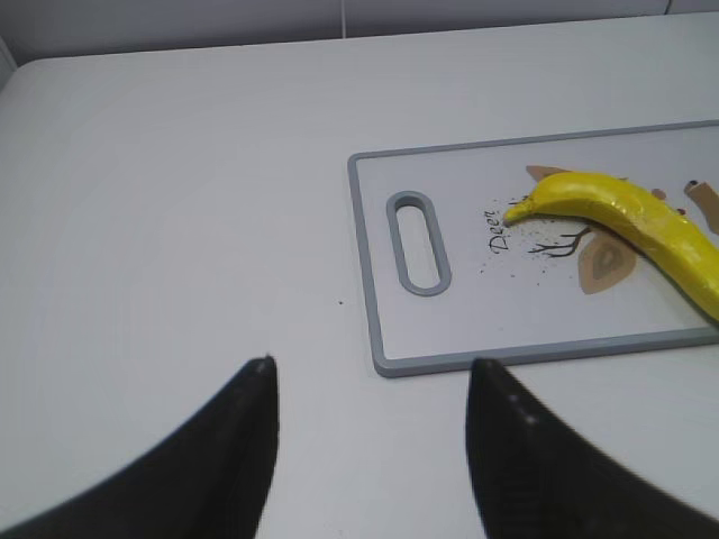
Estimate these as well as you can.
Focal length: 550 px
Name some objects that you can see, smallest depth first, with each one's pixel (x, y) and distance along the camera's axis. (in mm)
- yellow banana: [673, 241]; 395 mm
- white cutting board: [511, 303]; 400 mm

